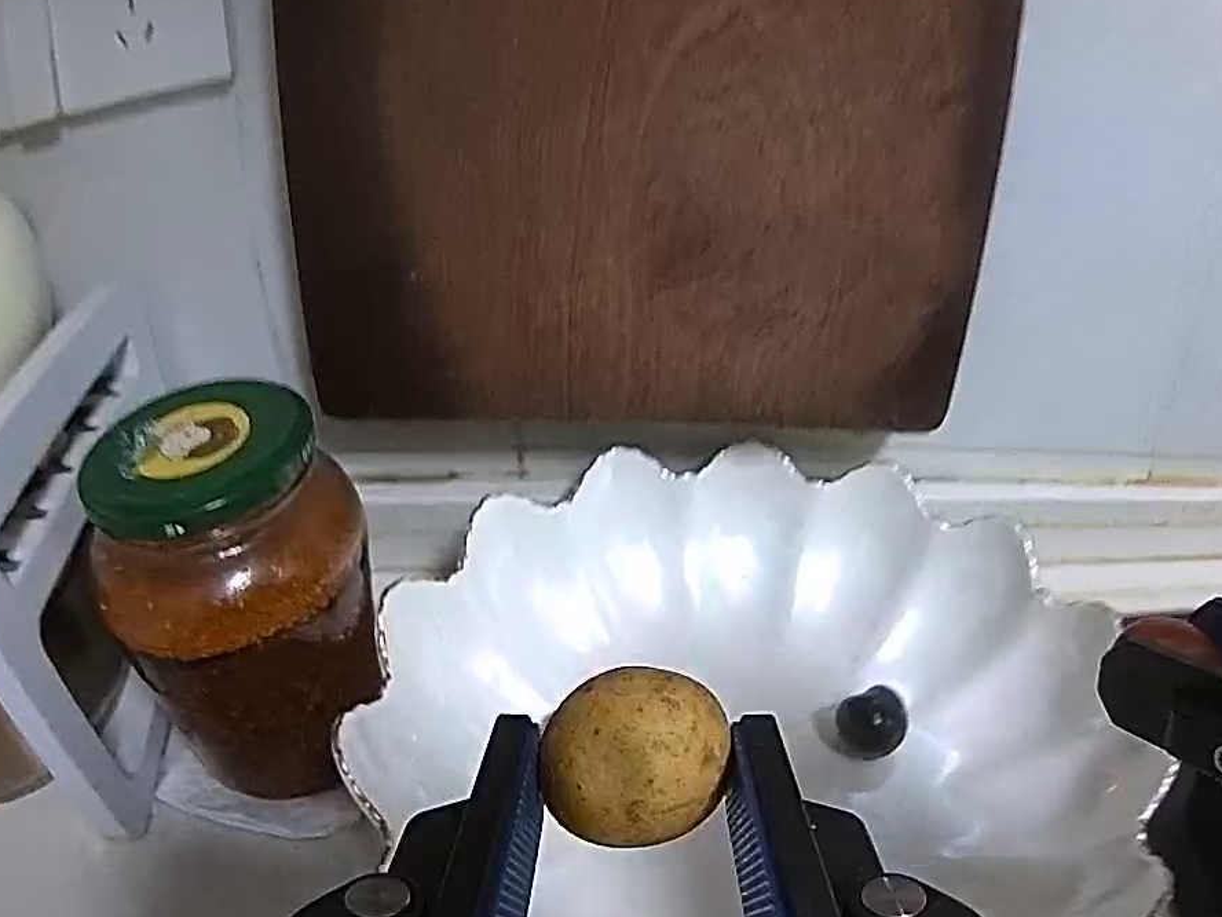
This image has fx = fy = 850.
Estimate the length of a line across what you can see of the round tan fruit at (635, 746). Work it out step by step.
Real size ≈ 2.5 cm
Opposite edges: (635, 667), (635, 847)
Apparent size = 847 - 667 = 180 px
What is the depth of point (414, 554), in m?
0.41
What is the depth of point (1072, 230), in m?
0.32
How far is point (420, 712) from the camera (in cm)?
28.4
